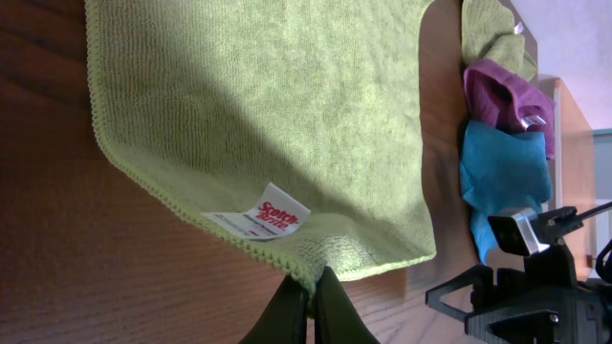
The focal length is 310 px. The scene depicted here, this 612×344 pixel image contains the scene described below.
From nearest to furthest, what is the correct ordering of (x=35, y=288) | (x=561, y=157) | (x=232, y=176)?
(x=35, y=288) < (x=232, y=176) < (x=561, y=157)

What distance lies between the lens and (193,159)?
0.165 metres

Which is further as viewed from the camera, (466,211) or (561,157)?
(561,157)

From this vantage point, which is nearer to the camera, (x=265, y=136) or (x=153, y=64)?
(x=153, y=64)

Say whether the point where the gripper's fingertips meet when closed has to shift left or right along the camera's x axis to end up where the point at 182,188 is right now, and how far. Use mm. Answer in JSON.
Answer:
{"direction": "left", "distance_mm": 58}

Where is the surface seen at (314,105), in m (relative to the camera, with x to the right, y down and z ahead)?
(0.004, -0.049, 0.226)

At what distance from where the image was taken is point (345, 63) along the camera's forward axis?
248mm

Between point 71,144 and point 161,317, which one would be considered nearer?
point 71,144

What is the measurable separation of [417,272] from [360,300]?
0.107 meters

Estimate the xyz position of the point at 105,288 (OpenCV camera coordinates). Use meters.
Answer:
(-0.092, 0.052, 0.139)

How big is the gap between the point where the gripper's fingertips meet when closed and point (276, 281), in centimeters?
12.1

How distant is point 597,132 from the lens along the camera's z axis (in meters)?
1.894

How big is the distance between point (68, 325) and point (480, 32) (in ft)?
1.833

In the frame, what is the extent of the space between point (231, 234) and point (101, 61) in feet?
0.340

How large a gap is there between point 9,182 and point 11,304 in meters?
0.047

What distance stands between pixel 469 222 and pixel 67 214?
47.9 centimetres

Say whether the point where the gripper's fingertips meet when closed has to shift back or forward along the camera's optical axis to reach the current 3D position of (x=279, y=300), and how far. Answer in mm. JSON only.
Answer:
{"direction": "back", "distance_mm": 26}

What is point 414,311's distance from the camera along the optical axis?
0.341 metres

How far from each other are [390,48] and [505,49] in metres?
0.274

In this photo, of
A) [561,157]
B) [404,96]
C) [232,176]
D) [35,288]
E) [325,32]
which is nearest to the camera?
[35,288]

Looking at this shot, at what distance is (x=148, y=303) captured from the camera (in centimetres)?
15.2

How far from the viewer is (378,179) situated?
0.283 metres

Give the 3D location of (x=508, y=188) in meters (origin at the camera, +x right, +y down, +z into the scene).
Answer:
(0.263, 0.021, 0.407)

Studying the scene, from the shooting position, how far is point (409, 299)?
13.18 inches

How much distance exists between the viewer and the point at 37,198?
4.85 inches

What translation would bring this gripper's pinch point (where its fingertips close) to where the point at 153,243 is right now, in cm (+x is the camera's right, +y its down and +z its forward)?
(-7.6, 0.1, 5.8)

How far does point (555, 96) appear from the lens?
3.705 ft
